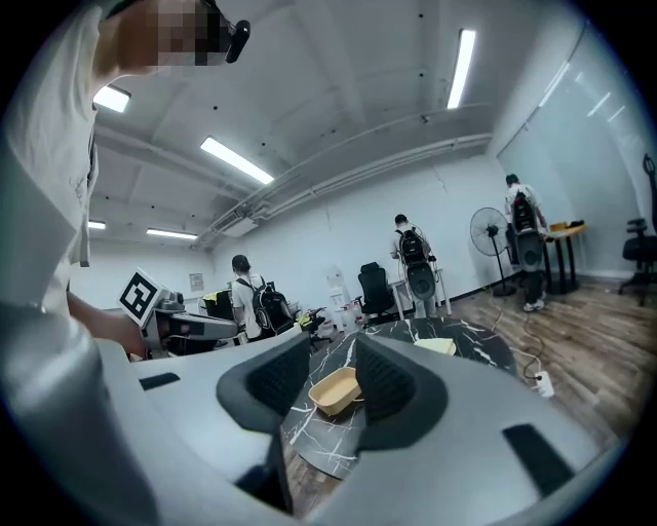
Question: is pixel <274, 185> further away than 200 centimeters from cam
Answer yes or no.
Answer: Yes

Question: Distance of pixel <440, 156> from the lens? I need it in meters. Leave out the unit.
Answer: 2.40

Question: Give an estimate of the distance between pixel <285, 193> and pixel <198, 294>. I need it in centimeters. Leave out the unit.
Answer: 412

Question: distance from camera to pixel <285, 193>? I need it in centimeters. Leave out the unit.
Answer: 341

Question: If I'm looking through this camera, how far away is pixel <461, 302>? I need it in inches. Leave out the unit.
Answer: 84

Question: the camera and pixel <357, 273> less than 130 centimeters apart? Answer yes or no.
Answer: No

